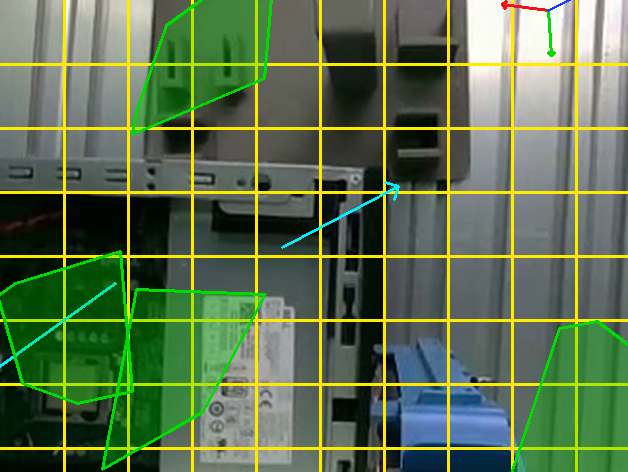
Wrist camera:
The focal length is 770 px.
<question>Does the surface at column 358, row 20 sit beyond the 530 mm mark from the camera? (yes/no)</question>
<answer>no</answer>
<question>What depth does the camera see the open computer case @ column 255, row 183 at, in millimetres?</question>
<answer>351</answer>
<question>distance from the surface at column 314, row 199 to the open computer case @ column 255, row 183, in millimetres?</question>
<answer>27</answer>
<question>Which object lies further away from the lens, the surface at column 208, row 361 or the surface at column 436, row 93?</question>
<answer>surface at column 436, row 93</answer>
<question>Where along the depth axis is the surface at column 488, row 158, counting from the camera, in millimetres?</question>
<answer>510</answer>
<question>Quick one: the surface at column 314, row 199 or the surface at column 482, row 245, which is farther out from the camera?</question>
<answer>surface at column 482, row 245</answer>
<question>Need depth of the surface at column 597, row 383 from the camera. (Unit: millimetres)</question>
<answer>496</answer>
